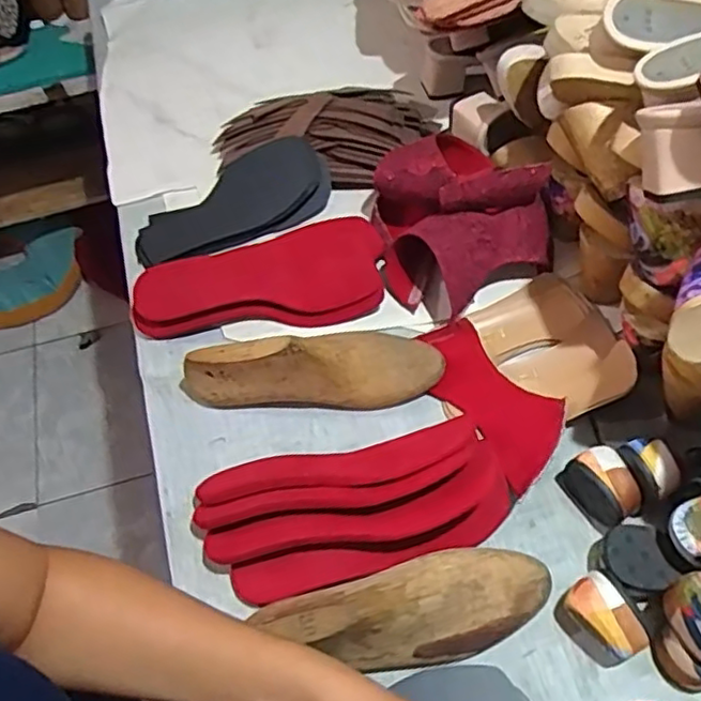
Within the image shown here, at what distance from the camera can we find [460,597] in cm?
52.3

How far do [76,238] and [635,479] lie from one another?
1628mm

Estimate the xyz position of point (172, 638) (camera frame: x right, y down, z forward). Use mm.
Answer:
(-97, 157, 383)

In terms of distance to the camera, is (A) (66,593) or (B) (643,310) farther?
(B) (643,310)

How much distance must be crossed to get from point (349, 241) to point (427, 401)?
18.3 cm

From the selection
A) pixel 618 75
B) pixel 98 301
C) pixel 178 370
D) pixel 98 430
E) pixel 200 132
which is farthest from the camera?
pixel 98 301

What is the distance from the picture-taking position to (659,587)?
1.724ft

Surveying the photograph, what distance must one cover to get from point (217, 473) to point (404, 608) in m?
0.211

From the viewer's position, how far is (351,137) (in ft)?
2.569

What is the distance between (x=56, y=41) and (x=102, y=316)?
2.225 feet

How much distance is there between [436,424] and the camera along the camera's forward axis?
638mm

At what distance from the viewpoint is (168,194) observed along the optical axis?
81.7 centimetres

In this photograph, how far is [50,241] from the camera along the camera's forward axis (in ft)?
5.988

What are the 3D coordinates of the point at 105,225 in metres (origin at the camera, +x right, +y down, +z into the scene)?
(-0.630, -0.324, 1.769)

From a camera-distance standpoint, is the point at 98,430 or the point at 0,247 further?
the point at 0,247

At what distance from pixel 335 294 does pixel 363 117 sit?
23.1 cm

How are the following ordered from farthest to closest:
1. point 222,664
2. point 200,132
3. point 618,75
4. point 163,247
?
1. point 200,132
2. point 163,247
3. point 618,75
4. point 222,664

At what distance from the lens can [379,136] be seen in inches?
30.62

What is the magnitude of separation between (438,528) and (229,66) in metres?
0.690

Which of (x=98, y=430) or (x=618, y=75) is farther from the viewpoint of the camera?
(x=98, y=430)

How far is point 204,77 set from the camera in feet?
3.040

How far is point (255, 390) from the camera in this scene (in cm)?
63.4

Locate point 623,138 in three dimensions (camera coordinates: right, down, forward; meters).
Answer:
(0.218, -0.169, 0.530)
